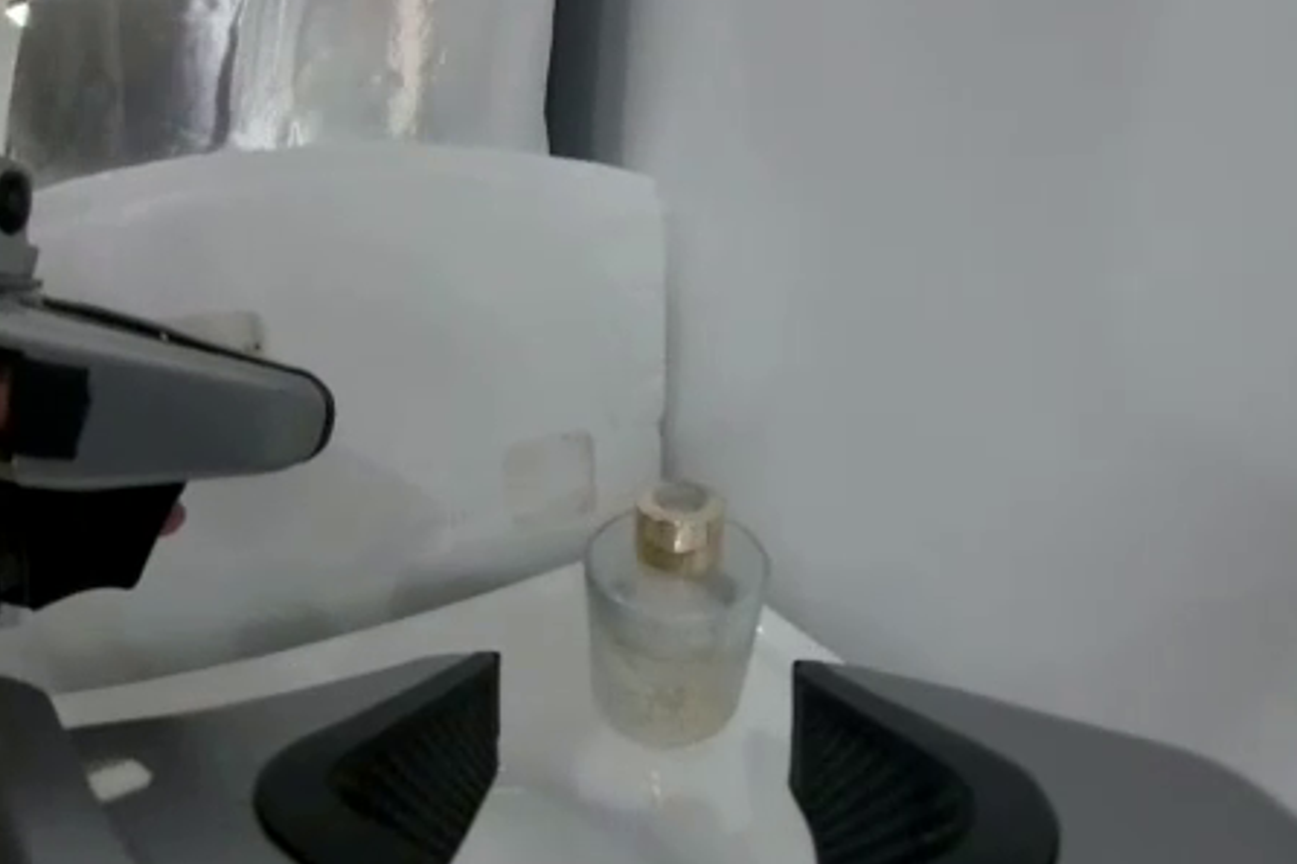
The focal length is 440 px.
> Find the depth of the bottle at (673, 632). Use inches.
5.3 in
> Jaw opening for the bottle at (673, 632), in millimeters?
58 mm
